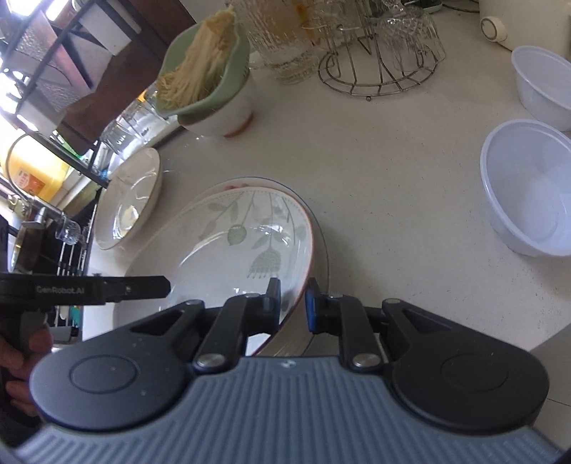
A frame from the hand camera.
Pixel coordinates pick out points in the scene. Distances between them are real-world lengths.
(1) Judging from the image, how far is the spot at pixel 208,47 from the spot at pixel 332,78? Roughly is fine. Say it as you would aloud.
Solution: seventeen centimetres
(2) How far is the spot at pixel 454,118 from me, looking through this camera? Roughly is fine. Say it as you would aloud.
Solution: twenty-two centimetres
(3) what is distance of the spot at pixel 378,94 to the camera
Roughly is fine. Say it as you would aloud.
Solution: twenty-seven centimetres
